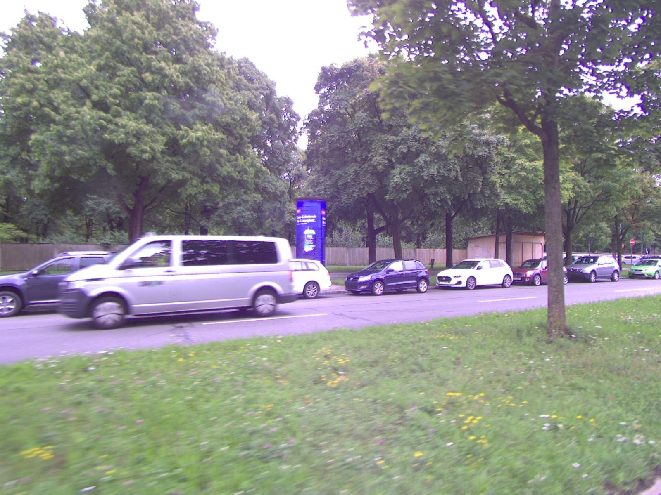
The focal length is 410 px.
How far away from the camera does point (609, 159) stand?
6.11m

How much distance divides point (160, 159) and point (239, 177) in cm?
372

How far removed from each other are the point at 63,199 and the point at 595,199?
34035mm

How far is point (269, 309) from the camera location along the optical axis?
421 inches

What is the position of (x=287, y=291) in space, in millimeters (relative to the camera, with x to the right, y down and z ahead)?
(-1095, 1090, 10327)

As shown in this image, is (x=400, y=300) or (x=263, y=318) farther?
(x=400, y=300)

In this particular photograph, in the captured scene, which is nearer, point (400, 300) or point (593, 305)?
point (593, 305)

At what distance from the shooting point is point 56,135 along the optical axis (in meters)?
14.2

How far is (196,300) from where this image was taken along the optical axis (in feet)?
29.9

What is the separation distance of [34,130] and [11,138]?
10.9 feet

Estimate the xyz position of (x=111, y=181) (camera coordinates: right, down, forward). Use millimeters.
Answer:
(-9906, -2862, 18317)

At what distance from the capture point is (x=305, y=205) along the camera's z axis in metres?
18.5

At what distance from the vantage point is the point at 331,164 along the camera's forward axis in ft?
75.8

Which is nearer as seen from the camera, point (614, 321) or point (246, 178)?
point (614, 321)

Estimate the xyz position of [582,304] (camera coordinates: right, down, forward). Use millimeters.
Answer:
(6112, 1342, 9935)

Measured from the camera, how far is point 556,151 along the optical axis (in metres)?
6.57

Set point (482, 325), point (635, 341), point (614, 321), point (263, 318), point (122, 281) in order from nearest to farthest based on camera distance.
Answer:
point (635, 341)
point (482, 325)
point (614, 321)
point (122, 281)
point (263, 318)

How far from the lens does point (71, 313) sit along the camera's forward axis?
34.1ft

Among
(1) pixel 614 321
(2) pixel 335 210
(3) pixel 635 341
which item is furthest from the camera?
(2) pixel 335 210

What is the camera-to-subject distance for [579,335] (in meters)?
5.83

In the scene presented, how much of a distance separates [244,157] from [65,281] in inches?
377

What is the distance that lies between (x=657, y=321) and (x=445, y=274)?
40.0 ft

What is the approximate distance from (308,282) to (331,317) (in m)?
1.62
